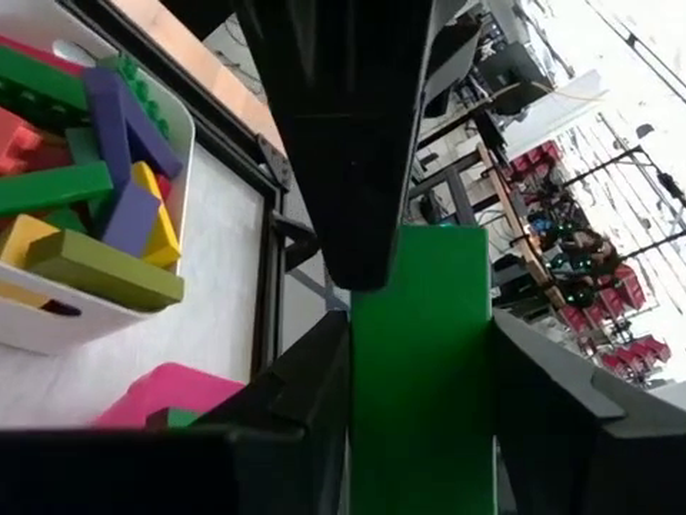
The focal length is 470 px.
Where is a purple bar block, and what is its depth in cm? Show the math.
Location: (132, 219)
Opposite edges: (113, 210), (151, 226)
Apparent span = sqrt((151 - 113)^2 + (226 - 210)^2) = 41 px
Real span: about 2.2 cm
Distance = focal length * real span / apparent span = 470 * 2.2 / 41 = 25.2 cm
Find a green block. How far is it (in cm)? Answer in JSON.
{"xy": [69, 258], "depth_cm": 20.2}
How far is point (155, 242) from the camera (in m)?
0.276
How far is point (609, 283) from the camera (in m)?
3.597
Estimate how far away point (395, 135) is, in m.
0.086
